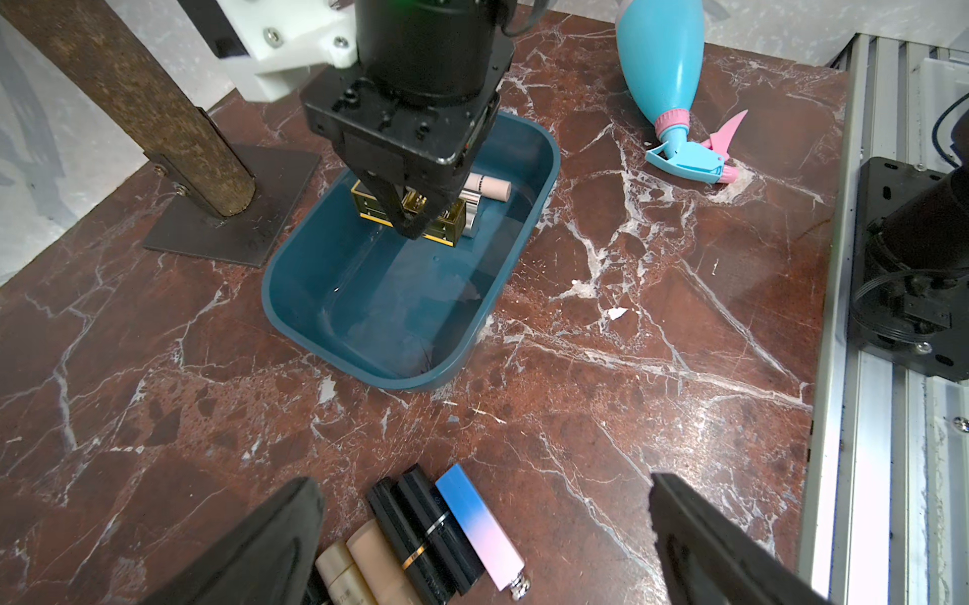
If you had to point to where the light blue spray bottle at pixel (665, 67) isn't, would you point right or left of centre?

Left.

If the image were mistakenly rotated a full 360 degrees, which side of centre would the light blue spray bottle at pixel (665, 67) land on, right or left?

Right.

